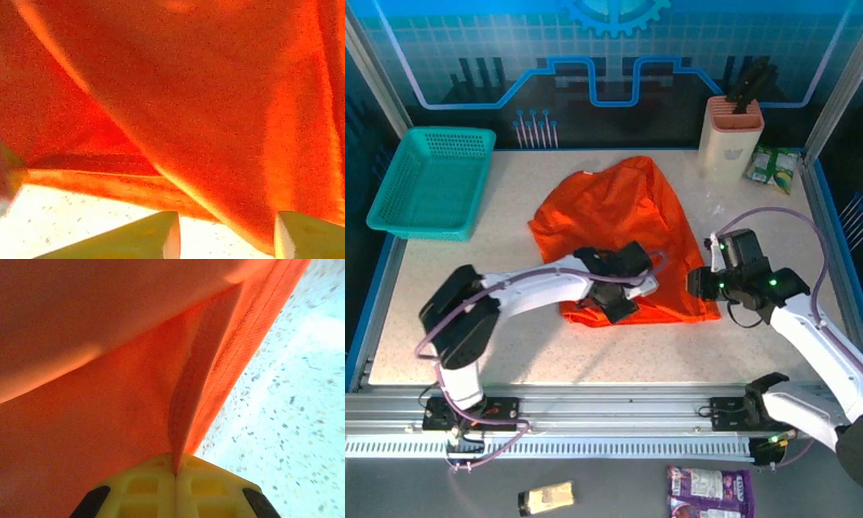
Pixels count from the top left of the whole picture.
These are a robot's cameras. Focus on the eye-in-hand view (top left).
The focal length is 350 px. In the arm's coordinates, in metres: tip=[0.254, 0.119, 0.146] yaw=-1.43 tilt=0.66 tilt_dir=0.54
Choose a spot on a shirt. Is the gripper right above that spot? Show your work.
Shirt: at (203, 42)
Spot straight below the gripper: (286, 183)
Offset right in the picture ~ -0.053 m
Offset up in the picture ~ 0.093 m
Picture right, in the arm's axes = (cos(yaw), sin(yaw)) = (cos(-1.43), sin(-1.43)) = (0.140, -0.990)
Picture up, in the arm's axes = (-sin(yaw), cos(yaw)) = (0.990, 0.140)
Move = offset right * picture right + offset up * picture up = -0.053 * (0.140, -0.990) + 0.093 * (0.990, 0.140) = (0.085, 0.065) m
New position = tip + move = (0.254, 0.119) + (0.085, 0.065) = (0.339, 0.184) m
Distance to move = sqrt(0.085**2 + 0.065**2) = 0.107 m
Lined up (within 0.02 m)? 0.107 >= 0.02, so no
